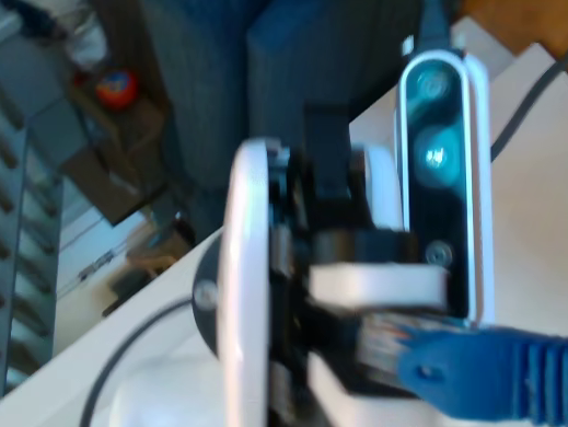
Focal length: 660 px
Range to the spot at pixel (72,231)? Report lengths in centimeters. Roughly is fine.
approximately 441 cm
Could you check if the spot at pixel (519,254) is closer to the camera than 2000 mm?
yes
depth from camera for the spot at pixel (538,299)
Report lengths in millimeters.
approximately 1492 mm
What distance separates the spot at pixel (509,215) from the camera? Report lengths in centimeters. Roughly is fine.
approximately 160 cm
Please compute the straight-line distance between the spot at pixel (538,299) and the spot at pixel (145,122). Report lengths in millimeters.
approximately 2416 mm
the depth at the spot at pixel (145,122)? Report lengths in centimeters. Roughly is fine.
approximately 343 cm
